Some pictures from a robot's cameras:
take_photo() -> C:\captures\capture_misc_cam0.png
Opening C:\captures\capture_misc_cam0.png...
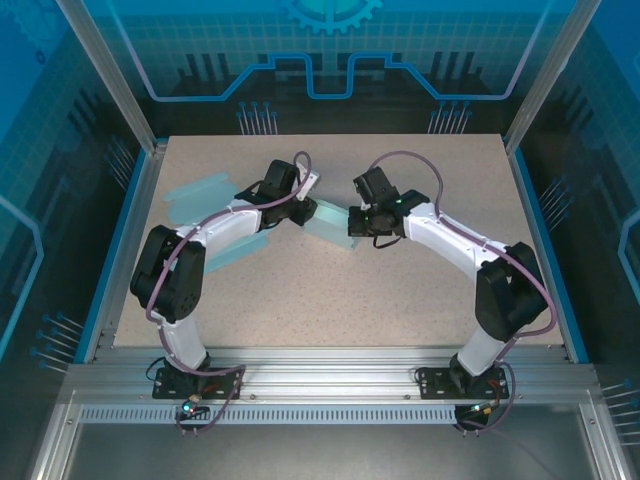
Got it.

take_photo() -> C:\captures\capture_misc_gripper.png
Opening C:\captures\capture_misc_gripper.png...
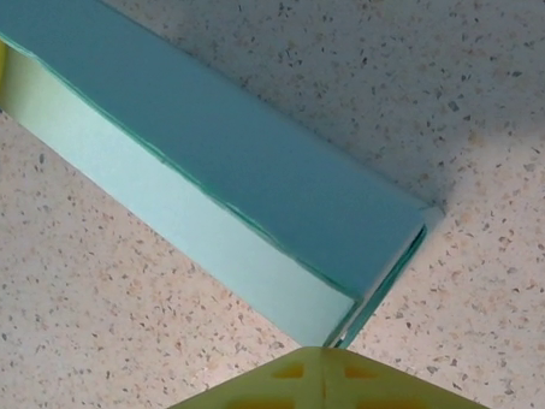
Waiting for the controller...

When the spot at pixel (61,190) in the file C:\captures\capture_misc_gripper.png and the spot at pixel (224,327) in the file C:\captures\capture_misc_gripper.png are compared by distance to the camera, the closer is the spot at pixel (224,327) in the file C:\captures\capture_misc_gripper.png.
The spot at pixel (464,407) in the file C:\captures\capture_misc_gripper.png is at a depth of 65 mm.
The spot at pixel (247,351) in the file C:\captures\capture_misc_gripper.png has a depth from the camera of 230 mm.
